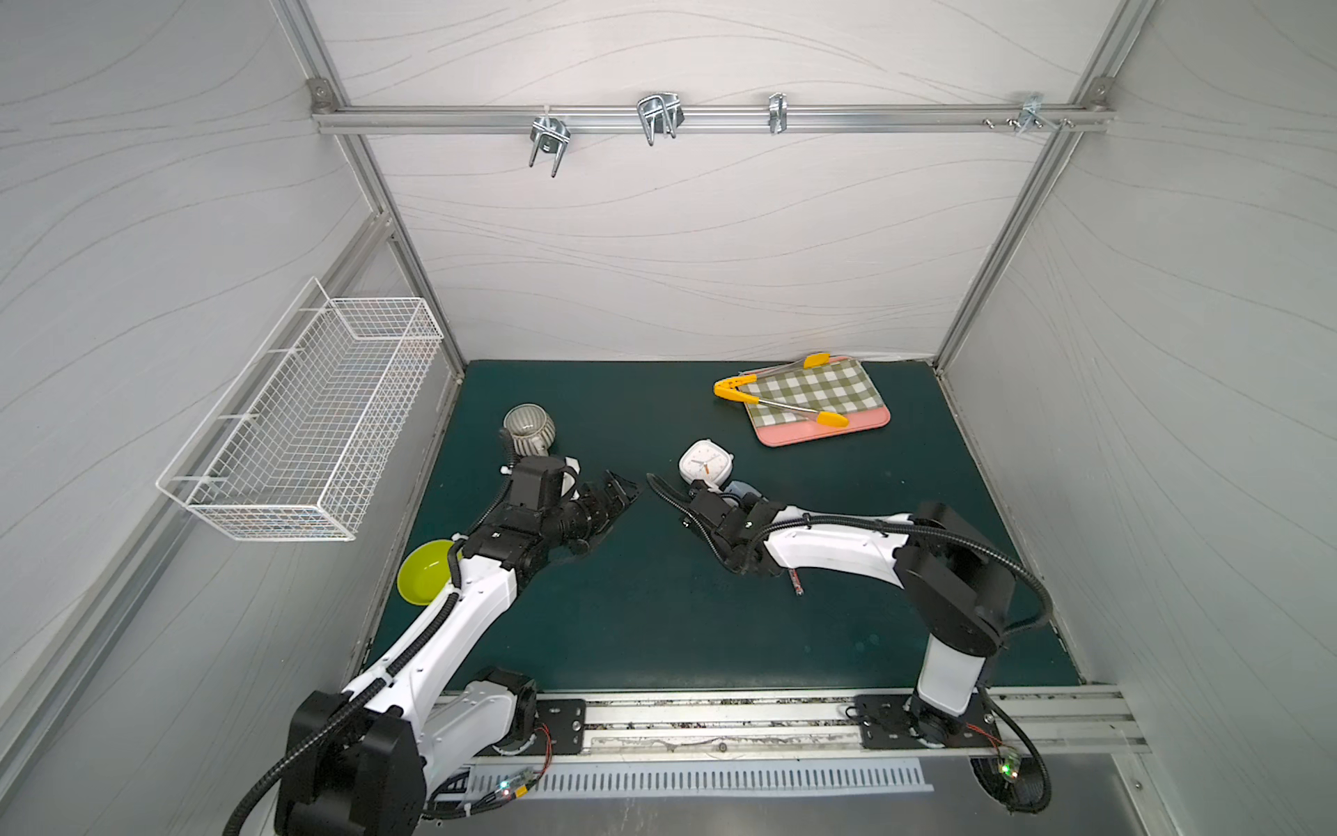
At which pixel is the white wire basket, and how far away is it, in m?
(304, 442), 0.696 m
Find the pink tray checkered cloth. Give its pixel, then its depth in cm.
(795, 403), 115.8 cm
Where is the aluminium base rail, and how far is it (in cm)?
(1094, 720), 77.4 cm
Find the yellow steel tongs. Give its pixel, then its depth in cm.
(729, 388), 115.7 cm
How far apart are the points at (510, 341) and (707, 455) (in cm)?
57.3
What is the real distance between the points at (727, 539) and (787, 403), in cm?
52.8
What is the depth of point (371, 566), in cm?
91.5
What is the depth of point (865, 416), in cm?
113.2
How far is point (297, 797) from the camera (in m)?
0.394
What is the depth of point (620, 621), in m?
0.853
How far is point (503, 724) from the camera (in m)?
0.619
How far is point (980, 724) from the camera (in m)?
0.750
